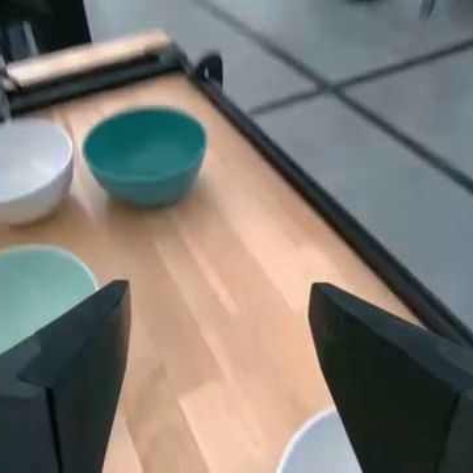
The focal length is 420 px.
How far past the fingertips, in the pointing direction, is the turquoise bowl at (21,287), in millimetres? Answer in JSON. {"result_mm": 268}
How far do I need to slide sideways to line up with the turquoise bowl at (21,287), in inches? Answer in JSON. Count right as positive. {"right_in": -6.3}
